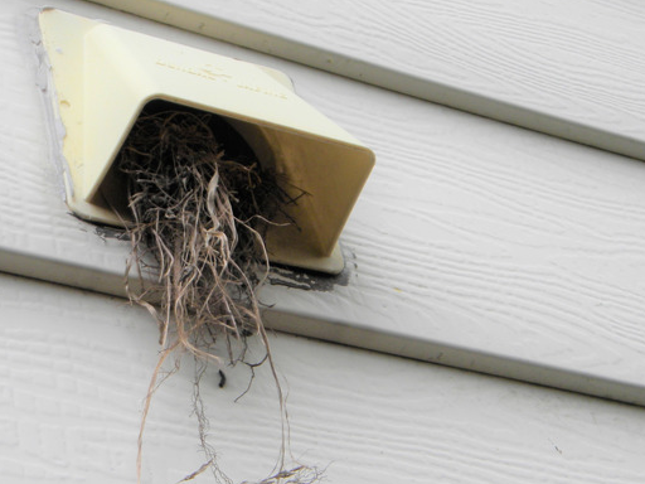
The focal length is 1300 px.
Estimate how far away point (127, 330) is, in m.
0.732
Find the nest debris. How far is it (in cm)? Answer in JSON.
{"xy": [205, 259], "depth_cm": 70.5}
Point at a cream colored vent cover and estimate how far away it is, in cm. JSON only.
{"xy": [204, 85], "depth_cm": 71.7}
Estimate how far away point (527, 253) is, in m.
0.881
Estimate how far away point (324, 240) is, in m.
0.785
